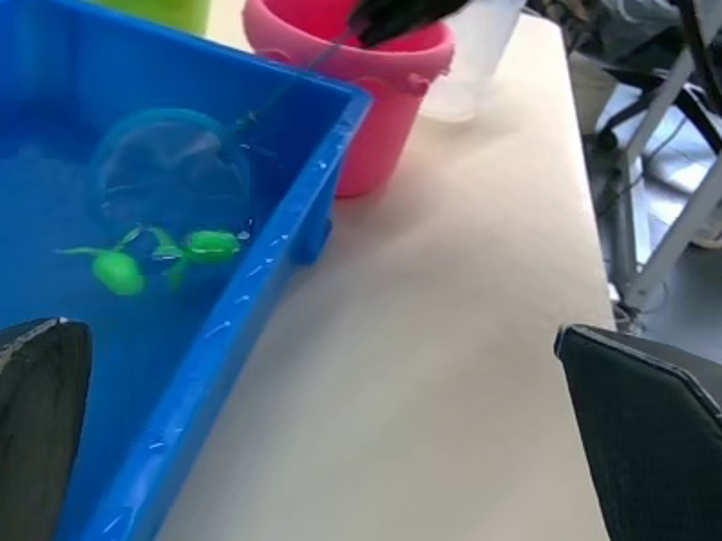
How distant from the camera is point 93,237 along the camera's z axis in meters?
0.283

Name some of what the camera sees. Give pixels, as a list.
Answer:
- clear cup [485, 37]

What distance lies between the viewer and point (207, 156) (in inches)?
11.83

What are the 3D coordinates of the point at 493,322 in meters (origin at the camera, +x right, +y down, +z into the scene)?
(0.060, 0.025, 0.329)

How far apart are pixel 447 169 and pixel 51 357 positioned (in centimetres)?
37.2

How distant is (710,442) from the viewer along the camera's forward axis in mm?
70

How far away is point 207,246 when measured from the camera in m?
0.279

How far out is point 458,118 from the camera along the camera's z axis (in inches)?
19.41

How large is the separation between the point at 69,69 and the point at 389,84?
0.153 metres

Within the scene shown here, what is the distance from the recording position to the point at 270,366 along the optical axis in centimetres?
26.4

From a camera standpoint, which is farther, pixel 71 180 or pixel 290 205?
pixel 71 180

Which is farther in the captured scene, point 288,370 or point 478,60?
point 478,60

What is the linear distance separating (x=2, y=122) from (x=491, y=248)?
25.0 cm

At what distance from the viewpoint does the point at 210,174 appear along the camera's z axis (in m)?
0.303

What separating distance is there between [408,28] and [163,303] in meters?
0.165

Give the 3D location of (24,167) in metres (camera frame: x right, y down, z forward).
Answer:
(-0.153, -0.047, 0.312)

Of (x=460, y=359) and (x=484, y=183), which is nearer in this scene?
(x=460, y=359)

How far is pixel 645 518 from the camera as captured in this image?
0.262 feet
